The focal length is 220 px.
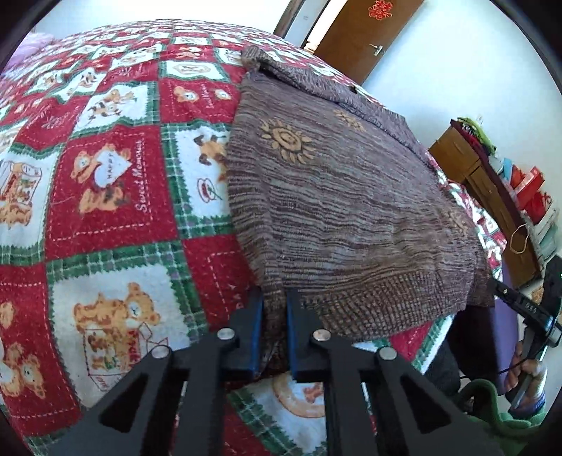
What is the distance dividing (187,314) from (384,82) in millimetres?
2491

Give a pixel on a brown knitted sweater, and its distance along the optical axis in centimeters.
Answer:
(333, 193), 16.4 centimeters

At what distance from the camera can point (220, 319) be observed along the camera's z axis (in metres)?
0.094

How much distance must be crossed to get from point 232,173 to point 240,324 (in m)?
0.088

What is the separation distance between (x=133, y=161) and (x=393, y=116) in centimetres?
51.3

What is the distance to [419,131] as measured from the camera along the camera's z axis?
1581 millimetres

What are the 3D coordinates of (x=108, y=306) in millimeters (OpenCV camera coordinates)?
(-76, 30, 73)

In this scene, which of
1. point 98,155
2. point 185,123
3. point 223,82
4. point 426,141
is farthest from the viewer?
point 426,141

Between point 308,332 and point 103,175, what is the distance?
0.449ft

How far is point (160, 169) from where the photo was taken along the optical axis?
11.2cm

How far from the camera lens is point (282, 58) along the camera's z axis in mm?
375

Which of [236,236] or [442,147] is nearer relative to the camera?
[236,236]

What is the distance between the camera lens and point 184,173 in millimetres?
118

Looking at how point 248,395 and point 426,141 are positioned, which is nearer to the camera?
point 248,395

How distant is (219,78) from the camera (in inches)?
7.43

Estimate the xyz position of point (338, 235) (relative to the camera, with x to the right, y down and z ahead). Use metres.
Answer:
(0.044, -0.003, 0.146)

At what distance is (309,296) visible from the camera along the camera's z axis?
0.113m

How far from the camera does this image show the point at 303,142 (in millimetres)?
177
